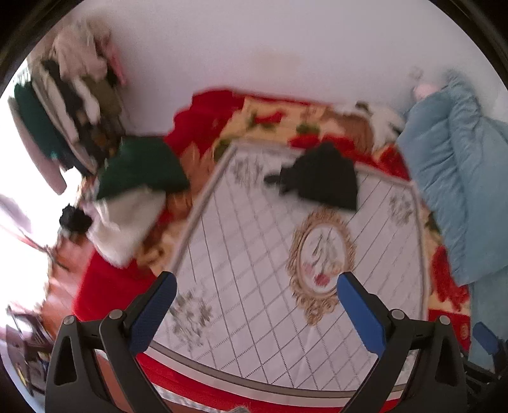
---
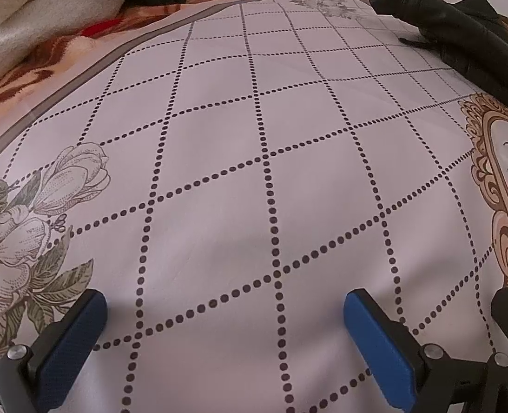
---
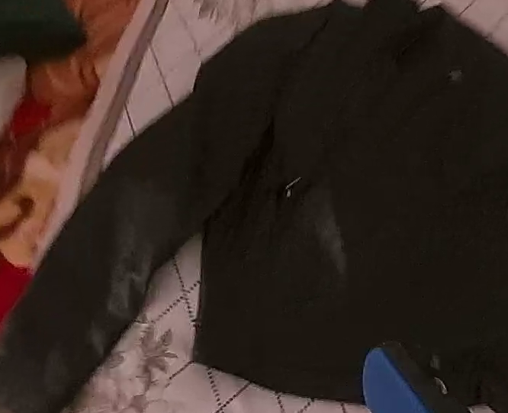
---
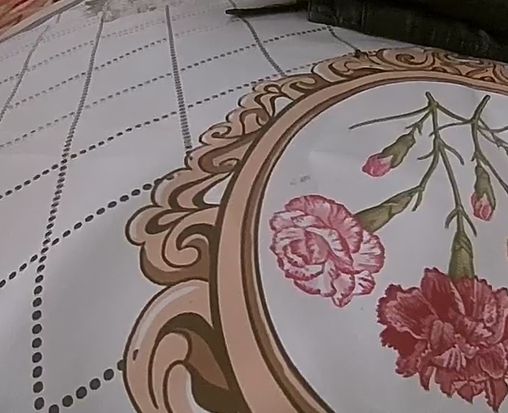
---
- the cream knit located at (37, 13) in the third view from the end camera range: 21.0 cm
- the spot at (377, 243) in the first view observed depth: 52.8 cm
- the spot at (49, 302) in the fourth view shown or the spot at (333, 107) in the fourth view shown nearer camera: the spot at (49, 302) in the fourth view shown
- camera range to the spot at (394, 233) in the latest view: 17.0 cm
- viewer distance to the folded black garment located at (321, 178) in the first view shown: 59.7 cm
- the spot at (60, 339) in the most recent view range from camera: 14.3 cm
